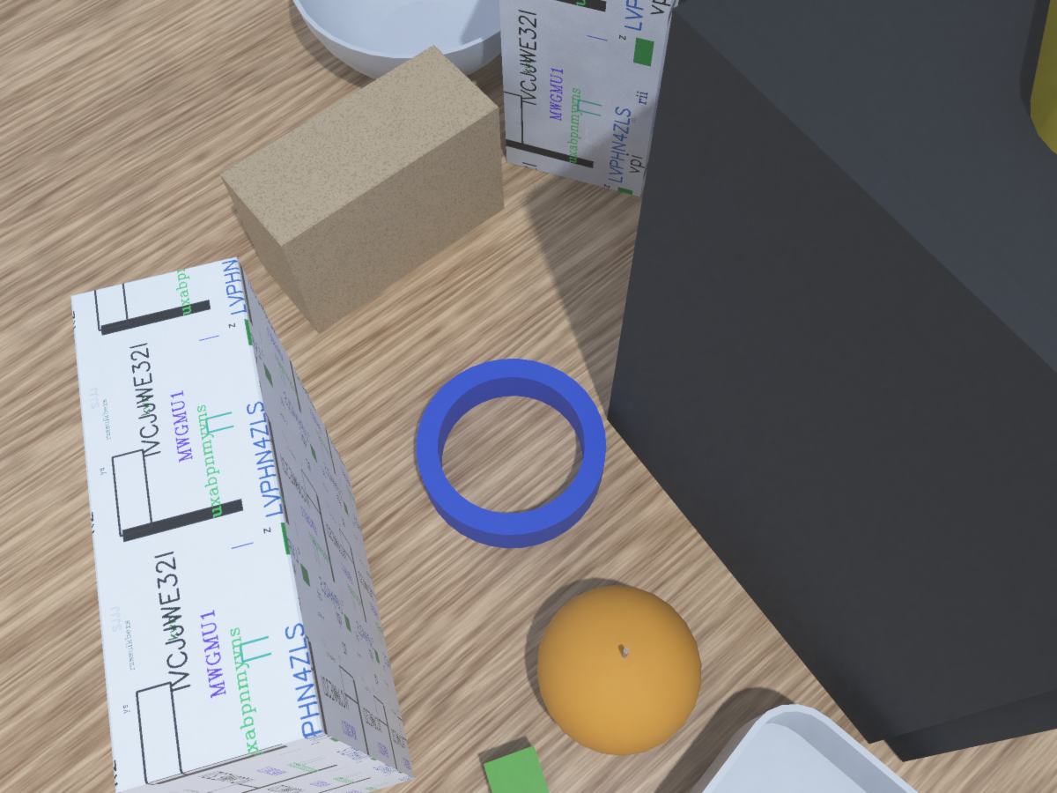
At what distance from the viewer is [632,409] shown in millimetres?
477

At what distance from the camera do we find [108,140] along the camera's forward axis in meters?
0.61

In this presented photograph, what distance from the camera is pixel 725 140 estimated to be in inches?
10.95

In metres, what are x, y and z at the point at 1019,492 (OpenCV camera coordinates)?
(0.129, 0.025, 0.251)

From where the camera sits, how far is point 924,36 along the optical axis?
0.26m

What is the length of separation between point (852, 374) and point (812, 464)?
0.06 metres

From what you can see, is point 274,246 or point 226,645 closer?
point 226,645

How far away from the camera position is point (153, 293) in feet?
1.03

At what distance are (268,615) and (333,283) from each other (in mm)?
281

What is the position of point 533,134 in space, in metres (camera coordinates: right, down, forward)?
(0.003, -0.156, 0.565)

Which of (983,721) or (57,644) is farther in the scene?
(57,644)

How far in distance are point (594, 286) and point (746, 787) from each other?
0.28 m

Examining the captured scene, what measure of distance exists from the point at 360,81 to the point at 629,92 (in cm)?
20.7

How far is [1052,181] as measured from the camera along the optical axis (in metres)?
0.24

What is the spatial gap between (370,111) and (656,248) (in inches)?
8.54

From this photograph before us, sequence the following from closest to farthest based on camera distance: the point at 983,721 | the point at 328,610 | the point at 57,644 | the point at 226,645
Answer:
the point at 226,645
the point at 328,610
the point at 983,721
the point at 57,644

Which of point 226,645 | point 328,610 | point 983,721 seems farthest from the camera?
point 983,721

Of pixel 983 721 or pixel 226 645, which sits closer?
pixel 226 645

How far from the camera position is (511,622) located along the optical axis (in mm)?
477

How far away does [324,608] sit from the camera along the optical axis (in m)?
0.31

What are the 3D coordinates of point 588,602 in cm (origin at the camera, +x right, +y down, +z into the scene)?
(2.7, 9.1, 42.3)

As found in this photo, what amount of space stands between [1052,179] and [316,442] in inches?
11.31

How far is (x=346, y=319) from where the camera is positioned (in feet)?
1.81
